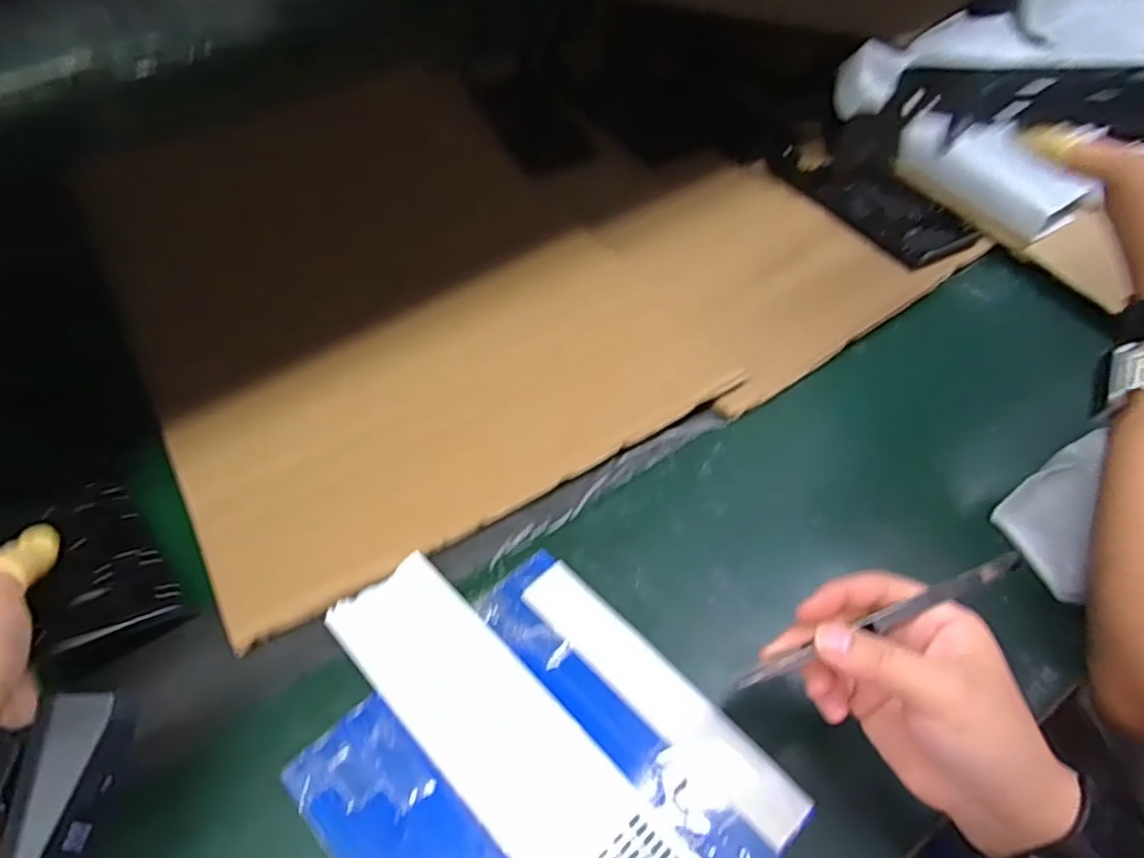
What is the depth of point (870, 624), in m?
0.28
